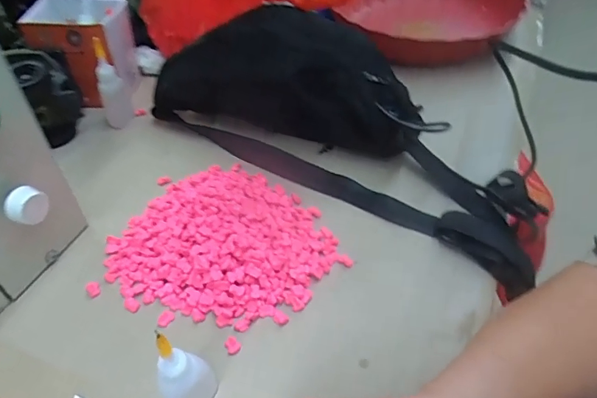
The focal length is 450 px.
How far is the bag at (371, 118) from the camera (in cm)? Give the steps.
Endpoints: (157, 77), (535, 274)
True size ≈ 39.4 cm
Apparent size = √((535 − 157)² + (274 − 77)²) = 426 px
Distance from the camera = focal length × true size / apparent size = 450 × 39.4 / 426 = 41.6 cm
